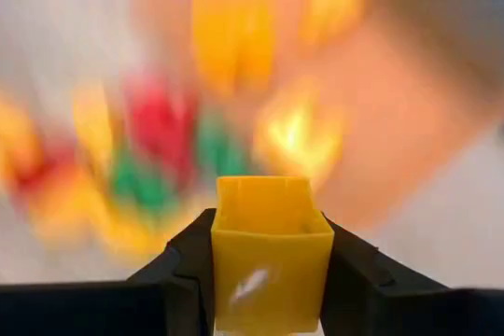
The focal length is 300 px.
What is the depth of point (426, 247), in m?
0.273
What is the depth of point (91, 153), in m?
0.274
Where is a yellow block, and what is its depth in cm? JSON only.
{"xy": [272, 247], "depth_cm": 7.3}
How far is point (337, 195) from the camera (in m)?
0.278
